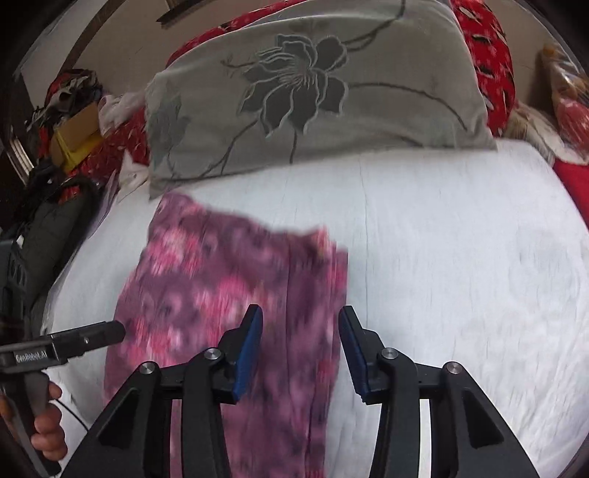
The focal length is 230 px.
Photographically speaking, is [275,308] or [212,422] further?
[275,308]

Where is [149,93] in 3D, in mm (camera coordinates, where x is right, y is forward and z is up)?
(-310, 334, 316)

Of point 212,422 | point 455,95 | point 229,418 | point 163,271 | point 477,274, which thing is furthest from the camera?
point 455,95

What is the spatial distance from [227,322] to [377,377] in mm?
107

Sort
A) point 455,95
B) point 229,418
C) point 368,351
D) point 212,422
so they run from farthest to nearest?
point 455,95
point 229,418
point 368,351
point 212,422

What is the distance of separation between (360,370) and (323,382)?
58mm

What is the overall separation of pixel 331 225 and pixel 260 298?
10.4cm

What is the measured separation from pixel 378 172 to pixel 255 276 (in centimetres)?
19.0

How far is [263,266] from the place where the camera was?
0.161 m

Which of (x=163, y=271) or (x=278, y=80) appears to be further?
(x=278, y=80)

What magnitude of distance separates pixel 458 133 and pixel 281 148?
258 mm

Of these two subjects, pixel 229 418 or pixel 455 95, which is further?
pixel 455 95

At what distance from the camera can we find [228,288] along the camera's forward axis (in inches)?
6.19

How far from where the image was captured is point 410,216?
198mm

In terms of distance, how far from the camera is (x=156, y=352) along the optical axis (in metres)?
0.130

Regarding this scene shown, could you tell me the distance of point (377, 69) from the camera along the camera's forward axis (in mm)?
217

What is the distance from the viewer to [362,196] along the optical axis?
9.10 inches

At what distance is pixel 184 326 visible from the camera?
141 mm

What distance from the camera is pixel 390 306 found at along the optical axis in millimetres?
151

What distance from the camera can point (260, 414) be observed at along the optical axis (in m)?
0.097

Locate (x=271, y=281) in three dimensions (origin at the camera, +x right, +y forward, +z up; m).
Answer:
(-0.016, 0.154, -0.029)

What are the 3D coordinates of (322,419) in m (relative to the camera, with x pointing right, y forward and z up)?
(0.016, 0.099, -0.104)

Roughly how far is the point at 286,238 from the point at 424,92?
264mm
